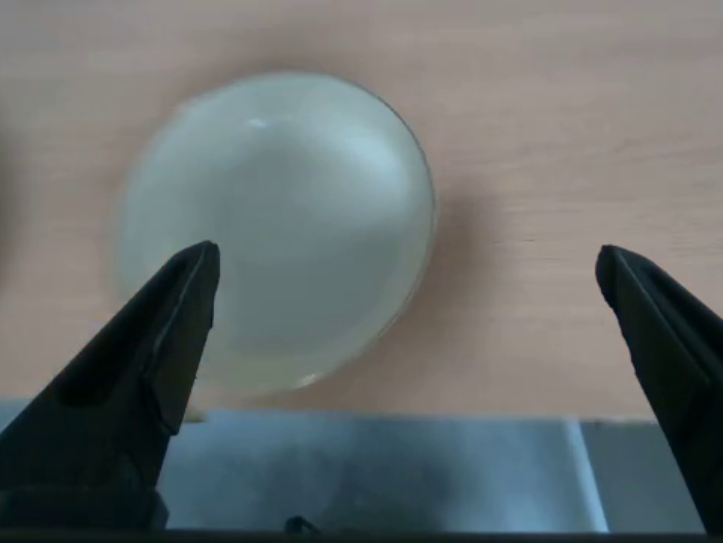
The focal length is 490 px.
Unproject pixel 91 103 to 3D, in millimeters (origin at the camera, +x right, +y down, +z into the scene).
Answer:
(-161, -100, 298)

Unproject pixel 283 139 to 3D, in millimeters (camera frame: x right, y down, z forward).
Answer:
(-40, -69, 260)

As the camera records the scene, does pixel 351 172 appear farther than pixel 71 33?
No

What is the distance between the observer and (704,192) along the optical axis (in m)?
0.206

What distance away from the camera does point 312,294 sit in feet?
0.735

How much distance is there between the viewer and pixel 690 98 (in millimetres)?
224

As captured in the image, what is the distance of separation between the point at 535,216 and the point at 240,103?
170 millimetres

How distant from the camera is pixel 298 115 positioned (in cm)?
26.3

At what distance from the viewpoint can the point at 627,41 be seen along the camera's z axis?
0.242 metres

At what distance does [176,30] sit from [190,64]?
32 mm

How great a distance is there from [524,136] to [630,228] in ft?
0.212

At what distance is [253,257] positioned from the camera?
0.776ft

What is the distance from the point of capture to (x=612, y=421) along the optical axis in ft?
0.596

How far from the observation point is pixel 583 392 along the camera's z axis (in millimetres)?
187

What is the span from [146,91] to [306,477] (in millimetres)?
815

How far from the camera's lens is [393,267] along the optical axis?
220 millimetres

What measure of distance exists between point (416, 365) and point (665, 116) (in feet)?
0.534

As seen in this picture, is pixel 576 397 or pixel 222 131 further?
pixel 222 131

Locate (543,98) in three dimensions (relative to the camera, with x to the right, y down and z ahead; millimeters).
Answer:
(90, -85, 239)

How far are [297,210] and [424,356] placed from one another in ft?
0.309
